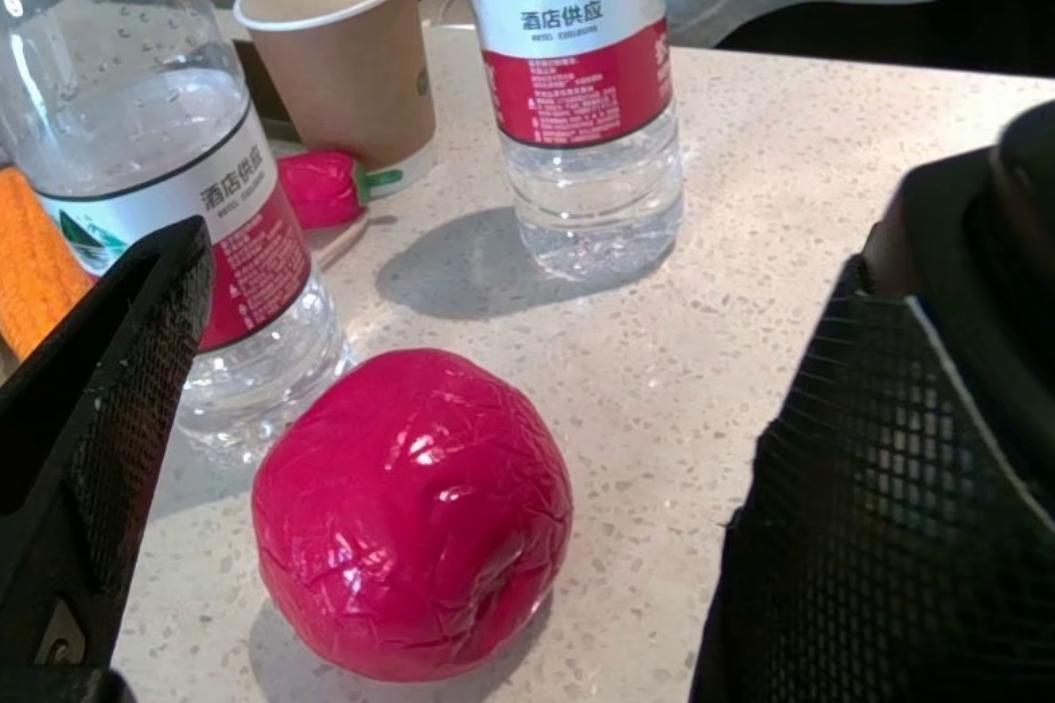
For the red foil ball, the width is 7.7 centimetres.
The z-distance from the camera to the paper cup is 35.9 centimetres.
